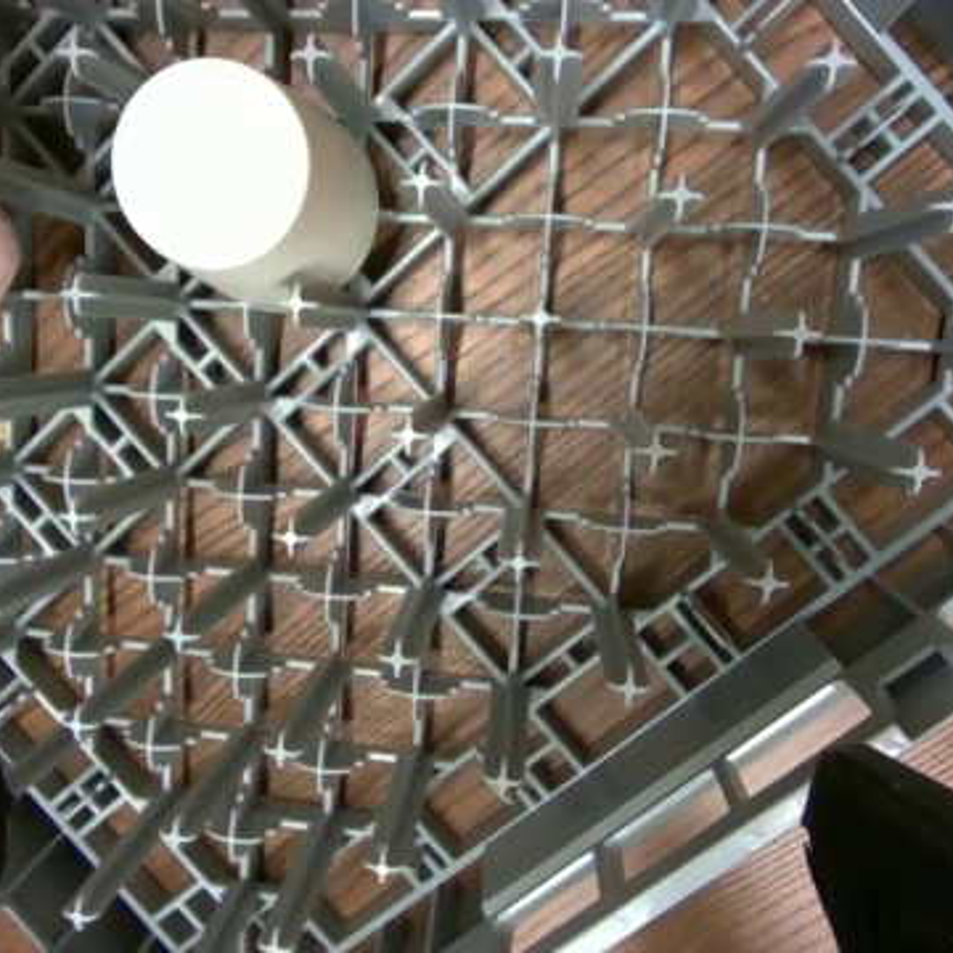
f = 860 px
**Question:** How far should the jaws open to grab the white cup at pixel [244, 186]? Roughly is fine. Answer in a sentence.
**Answer:** To grasp the white cup at pixel [244, 186], the gripper must open about 0.06 m.

**Question:** depth from camera for the white cup at pixel [244, 186]
Roughly is fine. Answer in a sentence.
**Answer:** The distance from the camera to the white cup at pixel [244, 186] is 0.24 m.

